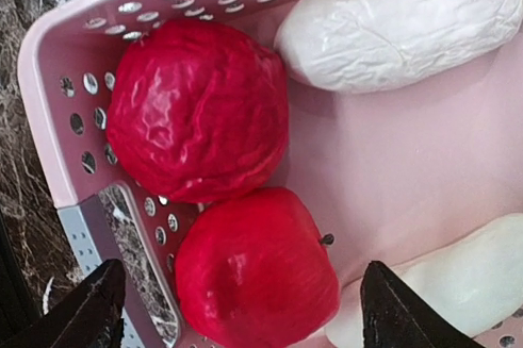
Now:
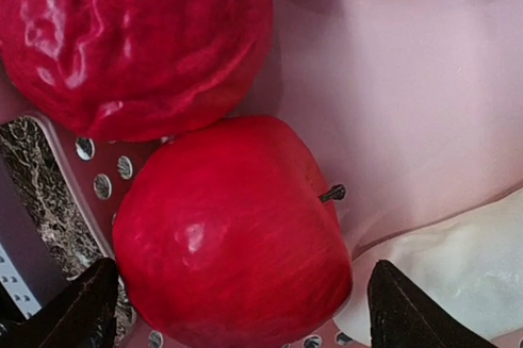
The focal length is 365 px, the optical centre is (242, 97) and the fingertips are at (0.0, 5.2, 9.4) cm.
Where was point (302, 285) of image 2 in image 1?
[309, 292]
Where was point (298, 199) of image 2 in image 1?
[305, 238]
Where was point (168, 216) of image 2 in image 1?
[223, 250]
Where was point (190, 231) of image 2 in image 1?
[238, 258]
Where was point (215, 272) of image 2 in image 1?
[254, 283]
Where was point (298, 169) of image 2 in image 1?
[304, 221]
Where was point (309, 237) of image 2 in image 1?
[312, 262]
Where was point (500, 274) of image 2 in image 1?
[447, 294]
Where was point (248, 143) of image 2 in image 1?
[269, 205]
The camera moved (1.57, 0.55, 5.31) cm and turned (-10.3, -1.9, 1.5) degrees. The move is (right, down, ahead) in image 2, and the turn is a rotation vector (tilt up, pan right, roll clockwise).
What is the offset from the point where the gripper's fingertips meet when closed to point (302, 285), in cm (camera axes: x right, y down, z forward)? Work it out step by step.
Match in image 1: (309, 292)
Lens distortion: too large to triangulate
Depth by eye ≈ 7.9 cm
Right of the camera ≈ 1.4 cm
Down from the camera ≈ 4.5 cm
Offset = (right, down, depth) − fingertips = (1.4, 4.5, 7.9) − (0.0, 5.2, 9.4) = (1.4, -0.7, -1.5) cm
Is that point where the fingertips would close? maybe
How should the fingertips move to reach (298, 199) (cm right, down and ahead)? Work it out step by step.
Match in image 1: (305, 238)
Lens distortion: too large to triangulate
Depth by eye ≈ 8.4 cm
Right of the camera = (x − centre x) × depth ÷ focal length = (298 − 242) × 8.4 ÷ 365 = 1.3 cm
Down from the camera = (y − centre y) × depth ÷ focal length = (199 − 97) × 8.4 ÷ 365 = 2.3 cm
Offset = (right, down, depth) − fingertips = (1.3, 2.3, 8.4) − (0.0, 5.2, 9.4) = (1.3, -2.9, -1.0) cm
Is that point where the fingertips would close? no
